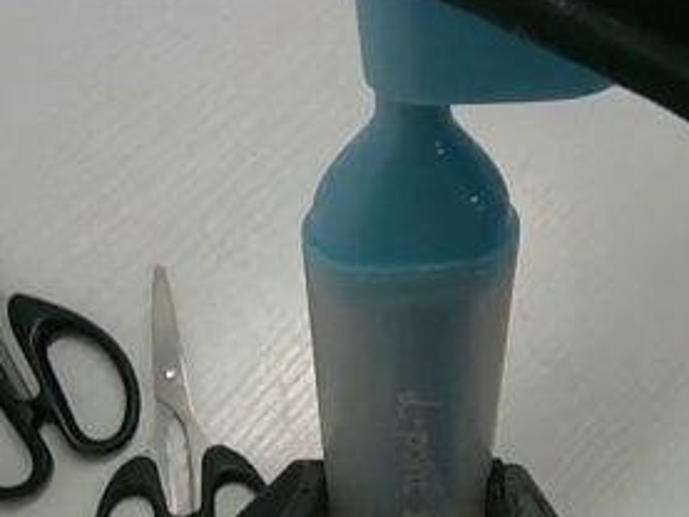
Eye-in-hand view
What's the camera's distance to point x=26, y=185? It's about 13.7 in away.
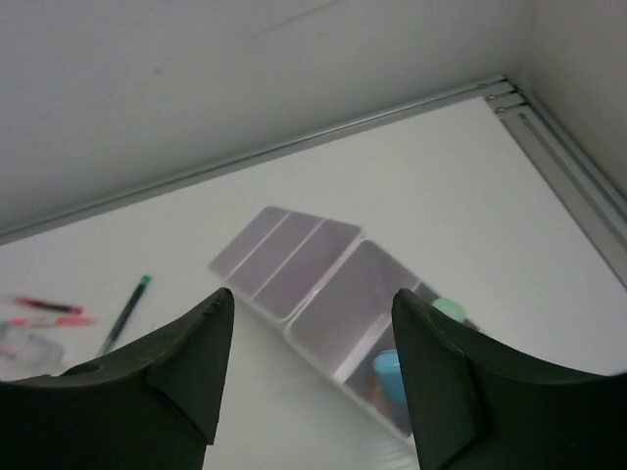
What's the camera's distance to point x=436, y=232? It's about 16.7 in away.
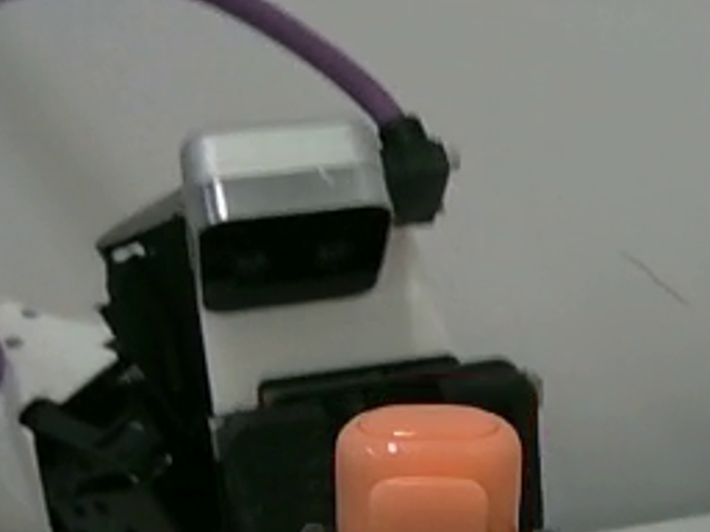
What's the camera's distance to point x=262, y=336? It's about 9.9 in away.
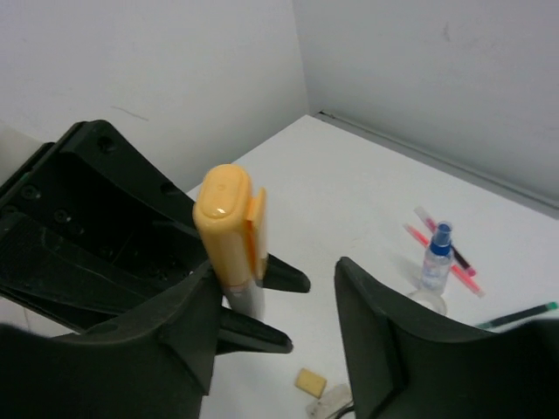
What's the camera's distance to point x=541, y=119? It's about 20.2 in away.
